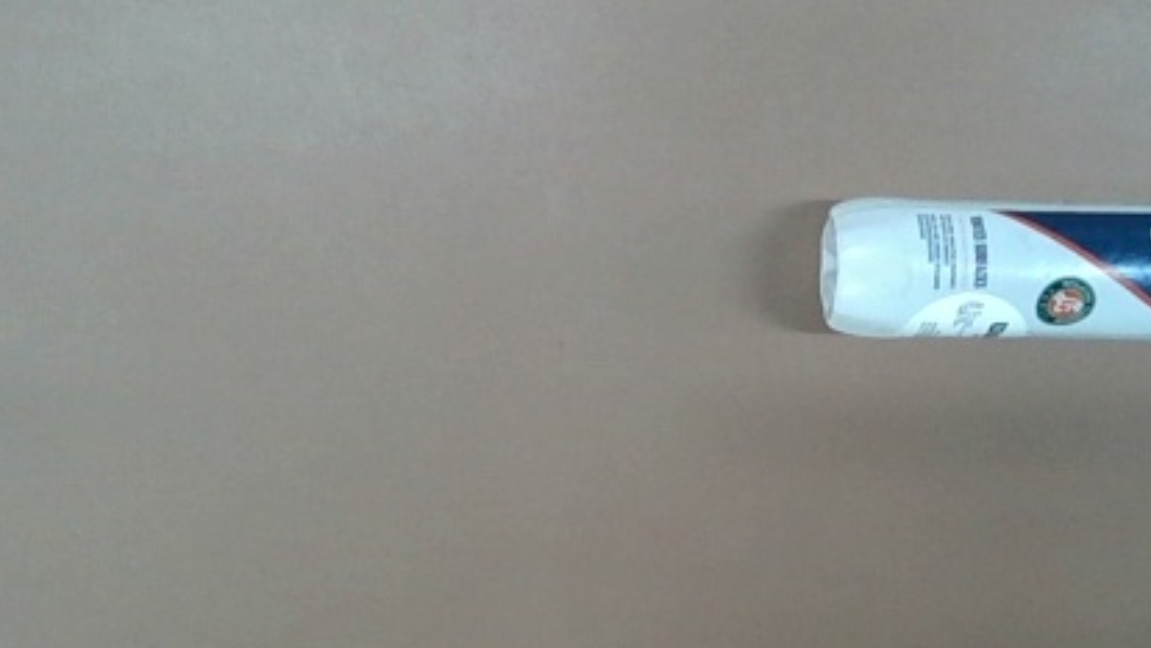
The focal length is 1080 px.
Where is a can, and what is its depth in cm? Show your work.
Position in the image: (910, 265)
Endpoints: (1035, 334), (1038, 203)
Size in pixels = √((1038 - 1035)² + (334 - 203)²) = 131 px
Physical size ≈ 6.8 cm
Depth = focal length × physical size / size in pixels = 1080 × 6.8 / 131 = 56.1 cm
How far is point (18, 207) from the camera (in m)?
0.61
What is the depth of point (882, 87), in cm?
60.2
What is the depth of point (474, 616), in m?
0.66
